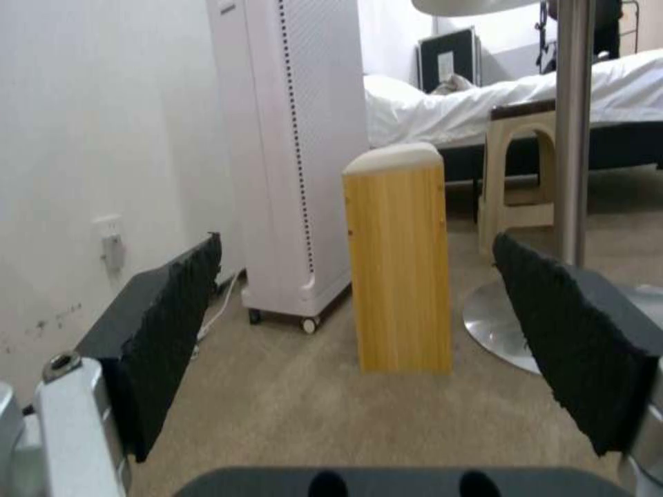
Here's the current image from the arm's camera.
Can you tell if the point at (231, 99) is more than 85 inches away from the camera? No
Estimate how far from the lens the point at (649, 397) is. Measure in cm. Estimated at 7.0 centimeters.
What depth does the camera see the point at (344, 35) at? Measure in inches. Somewhere near 49.1 inches.
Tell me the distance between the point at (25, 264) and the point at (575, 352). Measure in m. roughly 1.221 meters
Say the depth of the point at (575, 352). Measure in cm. The point at (575, 352) sits about 8.6 centimeters away.
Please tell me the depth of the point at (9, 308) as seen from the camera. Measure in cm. 87.6 centimeters, roughly.
